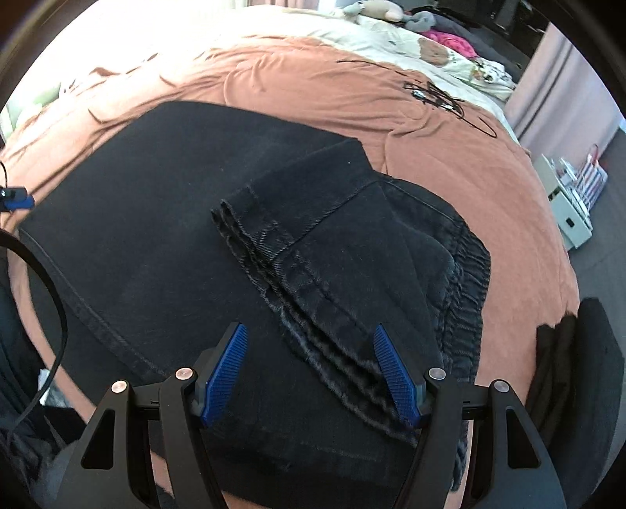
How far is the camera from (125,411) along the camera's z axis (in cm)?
4.7

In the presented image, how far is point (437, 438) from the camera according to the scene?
4.2 cm

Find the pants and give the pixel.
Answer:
(195, 251)

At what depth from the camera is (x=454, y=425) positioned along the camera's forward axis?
0.04 meters

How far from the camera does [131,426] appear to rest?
0.149 feet
